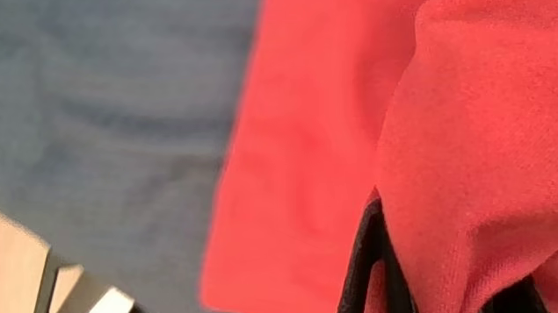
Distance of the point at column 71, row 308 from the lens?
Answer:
Approx. 0.782 metres
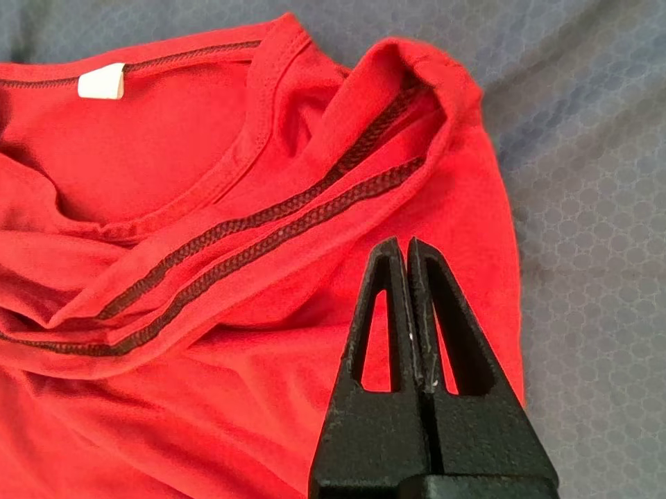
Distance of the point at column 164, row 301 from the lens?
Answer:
Approx. 0.220 metres
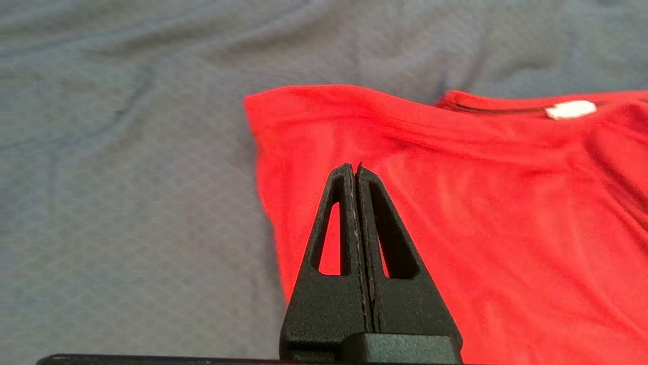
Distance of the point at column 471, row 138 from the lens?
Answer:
Approx. 0.208 metres
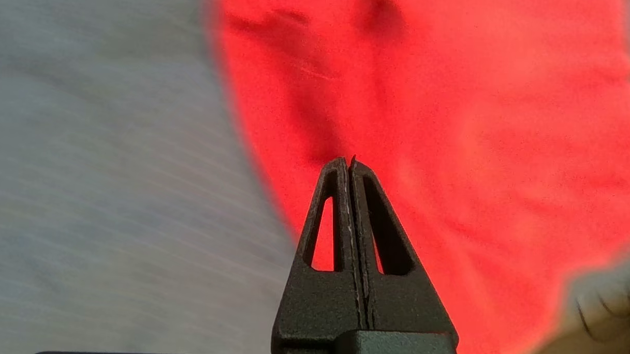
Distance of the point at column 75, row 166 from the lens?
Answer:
Approx. 0.153 metres
